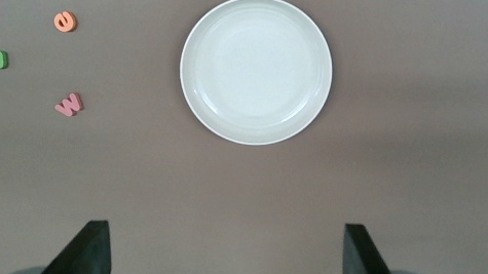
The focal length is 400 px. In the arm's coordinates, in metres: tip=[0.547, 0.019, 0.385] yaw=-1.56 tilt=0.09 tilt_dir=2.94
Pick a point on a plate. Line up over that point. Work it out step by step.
Plate: pixel (255, 57)
Going straight down, the gripper lands at: (250, 74)
Offset right in the image ≈ 0.006 m
Offset up in the image ≈ 0.023 m
Image right, in the arm's axes = (cos(yaw), sin(yaw)) = (cos(-1.56), sin(-1.56)) = (0.011, -1.000)
Image up, in the arm's axes = (-sin(yaw), cos(yaw)) = (1.000, 0.011)
Move = offset right × image right + offset up × image up = 0.006 × (0.011, -1.000) + 0.023 × (1.000, 0.011) = (0.023, -0.006) m
New position = tip + move = (0.547, 0.019) + (0.023, -0.006) = (0.570, 0.013) m
Length of the move = √(0.023² + (-0.006)²) = 0.024 m
Lined up to begin with (within 0.02 m)? 0.024 ≥ 0.02, so no
